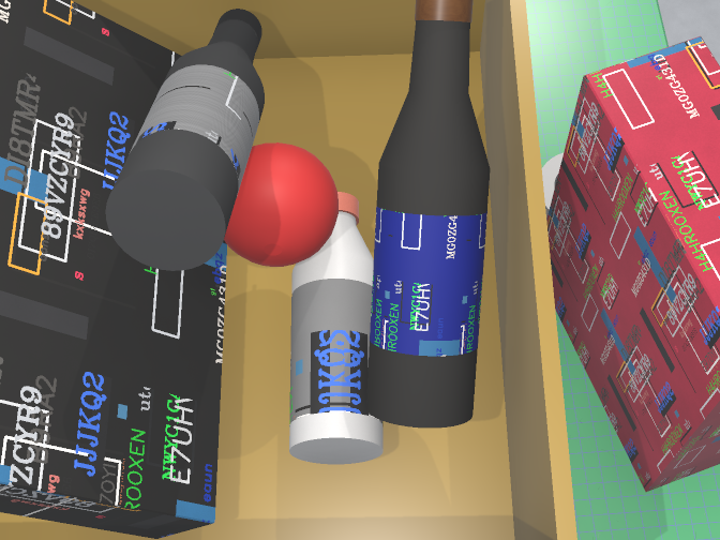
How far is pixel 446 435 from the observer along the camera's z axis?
673 millimetres

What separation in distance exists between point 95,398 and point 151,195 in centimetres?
12.2

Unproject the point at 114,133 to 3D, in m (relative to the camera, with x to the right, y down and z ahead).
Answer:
(-0.146, -0.081, 0.654)

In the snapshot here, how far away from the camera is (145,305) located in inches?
24.77

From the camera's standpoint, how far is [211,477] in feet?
2.045

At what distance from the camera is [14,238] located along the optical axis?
1.911ft

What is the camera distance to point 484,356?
0.694 m

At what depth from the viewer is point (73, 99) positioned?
0.641 meters

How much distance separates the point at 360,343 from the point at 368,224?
116 millimetres

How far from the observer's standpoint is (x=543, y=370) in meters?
0.513

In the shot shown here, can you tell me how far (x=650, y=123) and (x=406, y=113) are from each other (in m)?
0.129

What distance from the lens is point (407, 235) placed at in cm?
57.8

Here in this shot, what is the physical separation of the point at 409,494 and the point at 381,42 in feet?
1.050

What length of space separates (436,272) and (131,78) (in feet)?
0.780

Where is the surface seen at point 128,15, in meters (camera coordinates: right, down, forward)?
(-0.158, -0.174, 0.752)

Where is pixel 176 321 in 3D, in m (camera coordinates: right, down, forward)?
(-0.107, 0.030, 0.641)

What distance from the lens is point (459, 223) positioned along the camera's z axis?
1.892 ft
